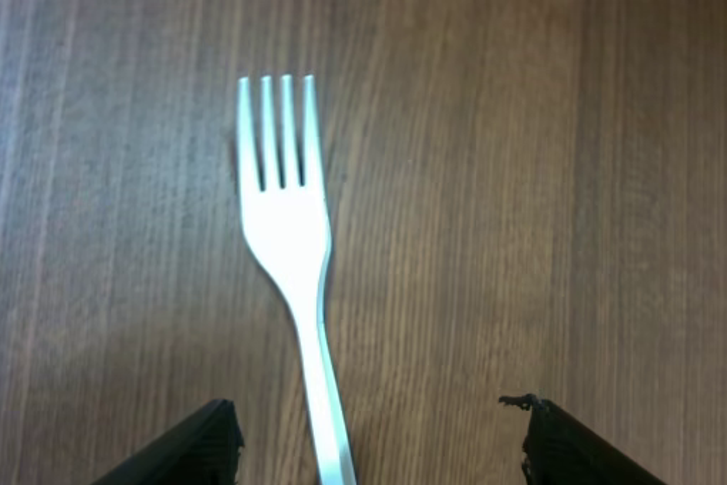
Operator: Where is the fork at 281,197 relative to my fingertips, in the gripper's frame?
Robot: 32 millimeters left, 25 millimeters up and 70 millimeters forward.
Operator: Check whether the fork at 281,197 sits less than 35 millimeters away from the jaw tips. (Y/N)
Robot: N.
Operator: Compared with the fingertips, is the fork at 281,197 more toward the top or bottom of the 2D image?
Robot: Top.
